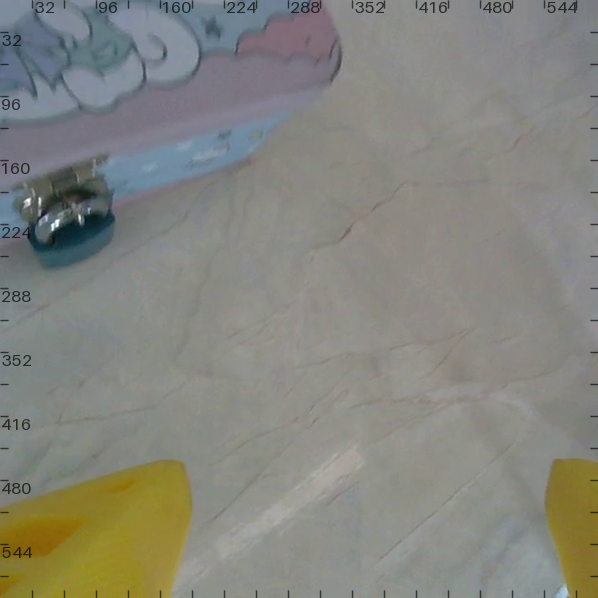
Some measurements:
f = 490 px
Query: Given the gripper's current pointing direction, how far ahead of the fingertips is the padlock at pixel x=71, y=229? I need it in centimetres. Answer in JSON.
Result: {"value_cm": 7.4}
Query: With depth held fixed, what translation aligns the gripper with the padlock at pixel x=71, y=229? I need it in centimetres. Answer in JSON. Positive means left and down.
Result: {"left_cm": 8.9, "down_cm": -2.7}
